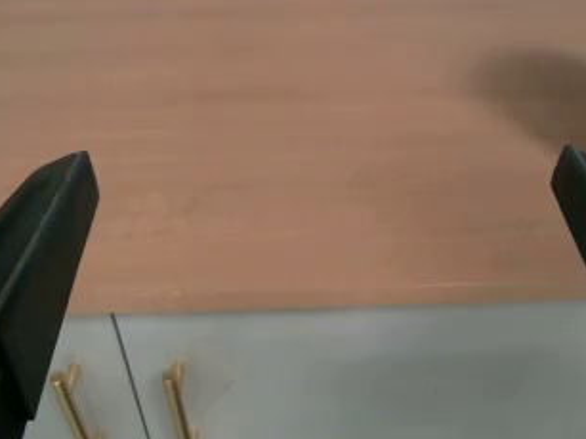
1. Roughly how far is the point at (304,58) from the point at (317,0) in the actual scene? Roughly is fine. Tell me briefly.
roughly 172 mm
2. Does the point at (403,199) or the point at (317,0) sit farther from the camera? Answer in a sentence.
I think the point at (317,0).
3. How far back from the lens is the point at (266,31)? Roughly is fine. Tell me briefly.
Maybe 705 mm.
4. does the point at (304,58) exceed 1000 mm in distance from the camera
Reply YES or NO.
NO
5. Length of the straight line joining the point at (455,168) and the point at (417,323)? Roughly is fine. Tell me briefly.
Roughly 137 mm in a straight line.
